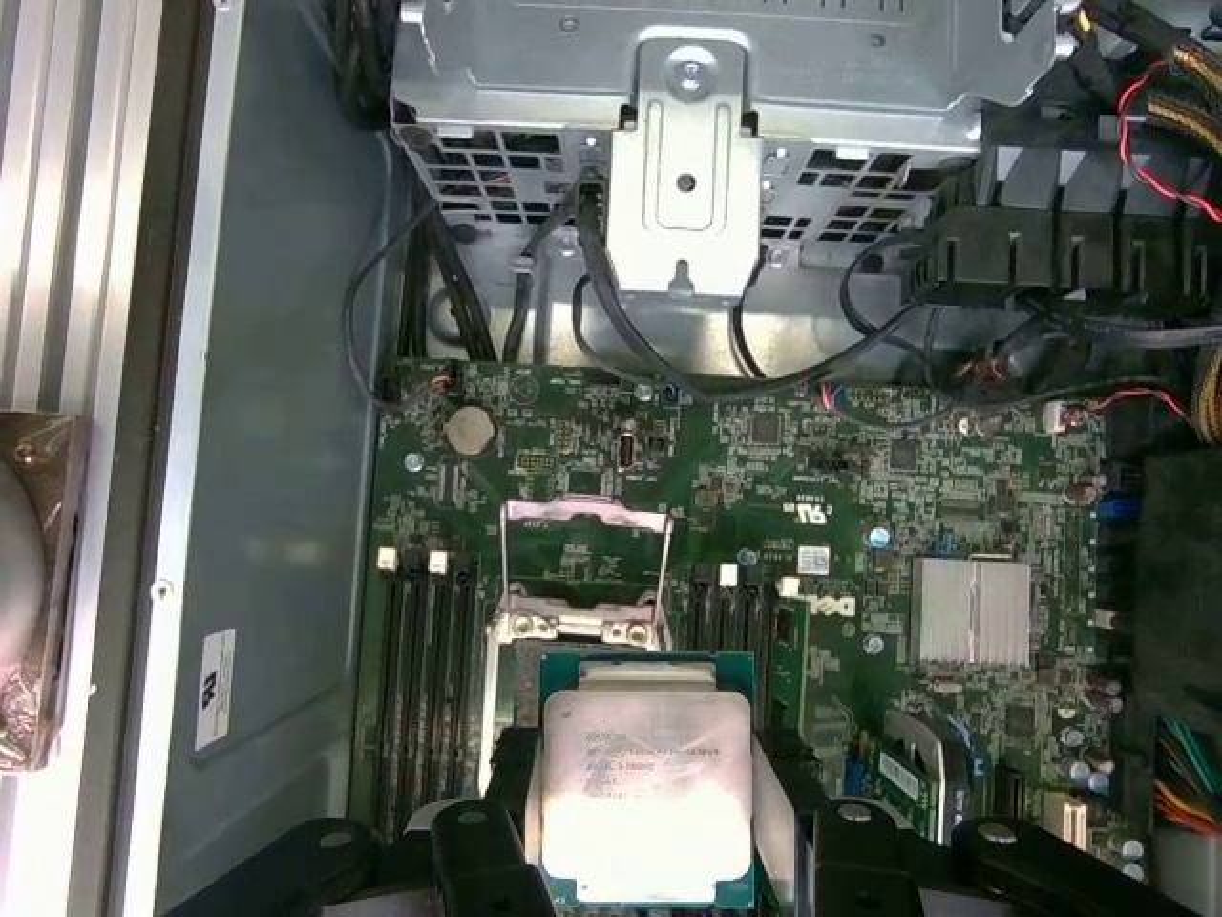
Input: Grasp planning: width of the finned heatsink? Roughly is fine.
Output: approximately 5 centimetres
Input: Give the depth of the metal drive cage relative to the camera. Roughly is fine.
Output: approximately 24 centimetres
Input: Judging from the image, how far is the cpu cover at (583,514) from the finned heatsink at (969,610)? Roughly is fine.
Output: approximately 16 centimetres
